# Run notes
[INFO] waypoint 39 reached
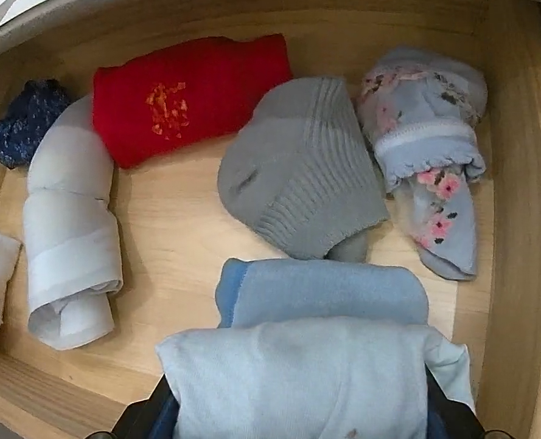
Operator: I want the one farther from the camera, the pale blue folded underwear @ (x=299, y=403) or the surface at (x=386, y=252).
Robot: surface at (x=386, y=252)
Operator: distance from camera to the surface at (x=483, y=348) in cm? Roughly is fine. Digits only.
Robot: 16
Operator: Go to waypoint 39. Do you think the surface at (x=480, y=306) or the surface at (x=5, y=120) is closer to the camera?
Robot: surface at (x=480, y=306)
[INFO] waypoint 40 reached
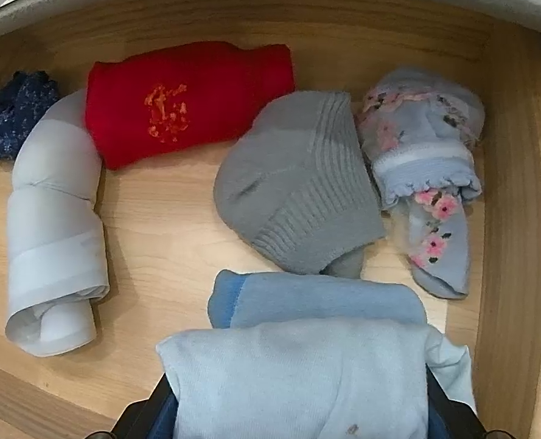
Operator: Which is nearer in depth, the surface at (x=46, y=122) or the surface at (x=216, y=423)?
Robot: surface at (x=216, y=423)
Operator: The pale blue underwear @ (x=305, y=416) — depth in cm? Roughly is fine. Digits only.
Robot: 8
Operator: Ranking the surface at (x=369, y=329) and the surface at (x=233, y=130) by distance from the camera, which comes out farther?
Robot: surface at (x=233, y=130)
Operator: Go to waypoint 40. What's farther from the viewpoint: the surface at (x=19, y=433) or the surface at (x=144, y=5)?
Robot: surface at (x=144, y=5)
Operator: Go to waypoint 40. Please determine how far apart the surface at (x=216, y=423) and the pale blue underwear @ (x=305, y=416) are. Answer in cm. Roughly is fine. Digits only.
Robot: 2
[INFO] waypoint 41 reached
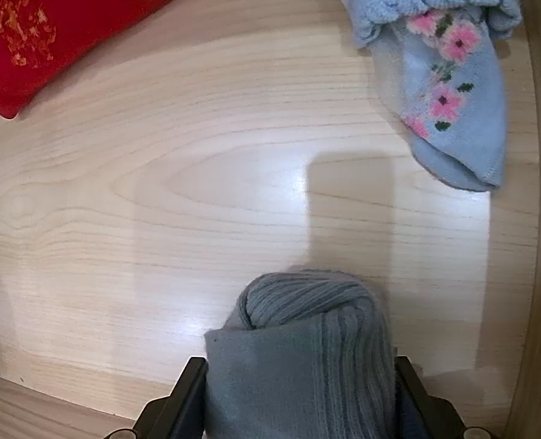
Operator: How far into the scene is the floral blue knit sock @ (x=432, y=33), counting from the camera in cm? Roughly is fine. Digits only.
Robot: 24
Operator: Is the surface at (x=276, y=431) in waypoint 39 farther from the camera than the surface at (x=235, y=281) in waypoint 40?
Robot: Nope
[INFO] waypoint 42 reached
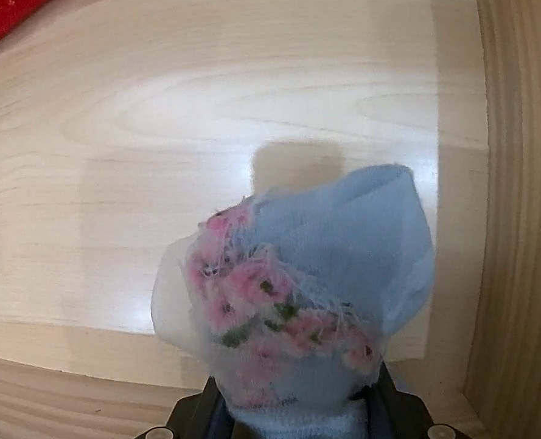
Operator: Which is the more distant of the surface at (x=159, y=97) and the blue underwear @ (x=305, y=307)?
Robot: surface at (x=159, y=97)
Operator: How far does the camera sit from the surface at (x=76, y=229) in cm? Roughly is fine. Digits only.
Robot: 14
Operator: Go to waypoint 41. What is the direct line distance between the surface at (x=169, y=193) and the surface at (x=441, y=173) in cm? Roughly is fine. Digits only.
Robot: 25
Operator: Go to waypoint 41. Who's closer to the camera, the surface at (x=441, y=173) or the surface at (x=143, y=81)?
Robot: surface at (x=441, y=173)
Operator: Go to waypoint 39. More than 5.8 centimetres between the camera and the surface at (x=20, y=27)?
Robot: Yep
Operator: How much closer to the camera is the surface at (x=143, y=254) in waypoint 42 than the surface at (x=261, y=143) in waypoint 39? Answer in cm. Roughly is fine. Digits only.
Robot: 4
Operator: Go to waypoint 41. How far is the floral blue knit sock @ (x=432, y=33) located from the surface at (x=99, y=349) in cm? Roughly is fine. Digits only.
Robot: 46
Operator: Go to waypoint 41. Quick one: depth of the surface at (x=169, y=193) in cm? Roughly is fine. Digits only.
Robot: 36
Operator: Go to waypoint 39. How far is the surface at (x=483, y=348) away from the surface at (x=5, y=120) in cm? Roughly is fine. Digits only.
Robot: 37
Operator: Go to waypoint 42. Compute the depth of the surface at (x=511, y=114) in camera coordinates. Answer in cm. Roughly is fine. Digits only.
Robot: 10
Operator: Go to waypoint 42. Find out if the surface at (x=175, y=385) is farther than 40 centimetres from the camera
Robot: Nope
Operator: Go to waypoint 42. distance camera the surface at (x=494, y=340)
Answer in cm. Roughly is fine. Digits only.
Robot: 11
